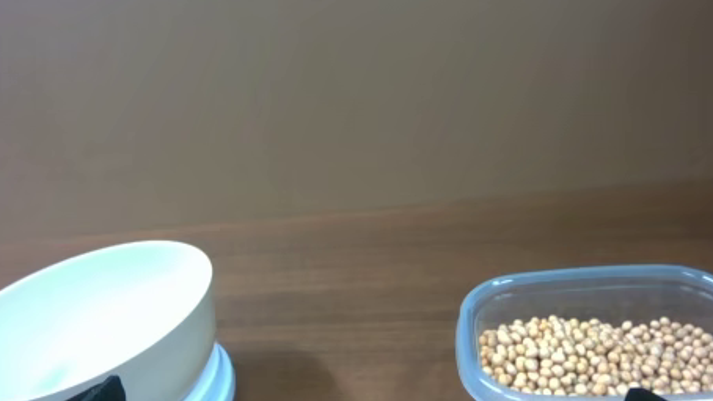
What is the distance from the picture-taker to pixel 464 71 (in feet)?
1.84

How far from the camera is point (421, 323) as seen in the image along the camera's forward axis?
0.41m

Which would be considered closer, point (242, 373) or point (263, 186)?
point (242, 373)

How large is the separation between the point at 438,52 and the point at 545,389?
0.40 metres

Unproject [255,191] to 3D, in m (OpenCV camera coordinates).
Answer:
(-0.128, -0.012, 0.657)

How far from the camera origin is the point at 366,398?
34.7 cm

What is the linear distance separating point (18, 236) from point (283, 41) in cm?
49.2

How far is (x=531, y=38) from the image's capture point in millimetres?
536

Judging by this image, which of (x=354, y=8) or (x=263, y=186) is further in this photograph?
(x=263, y=186)

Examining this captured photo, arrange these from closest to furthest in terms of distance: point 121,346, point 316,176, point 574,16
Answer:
point 121,346 → point 574,16 → point 316,176

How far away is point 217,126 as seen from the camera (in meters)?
0.63

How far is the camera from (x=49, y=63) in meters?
0.62

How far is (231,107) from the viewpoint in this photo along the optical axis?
615mm

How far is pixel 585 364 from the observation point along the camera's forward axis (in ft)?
0.88

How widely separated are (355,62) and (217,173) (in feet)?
0.74

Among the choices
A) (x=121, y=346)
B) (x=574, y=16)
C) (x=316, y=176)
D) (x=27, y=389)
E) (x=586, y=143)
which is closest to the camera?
(x=27, y=389)

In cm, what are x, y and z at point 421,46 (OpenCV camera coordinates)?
(7.1, -16.6, 55.6)

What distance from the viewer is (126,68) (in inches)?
24.11

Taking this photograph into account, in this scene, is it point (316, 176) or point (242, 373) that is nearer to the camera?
point (242, 373)

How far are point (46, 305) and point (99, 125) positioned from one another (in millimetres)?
334

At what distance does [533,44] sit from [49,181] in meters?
0.63

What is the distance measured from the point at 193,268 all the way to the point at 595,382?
267 millimetres

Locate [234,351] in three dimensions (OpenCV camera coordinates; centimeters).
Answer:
(-10.1, 12.6, 42.2)
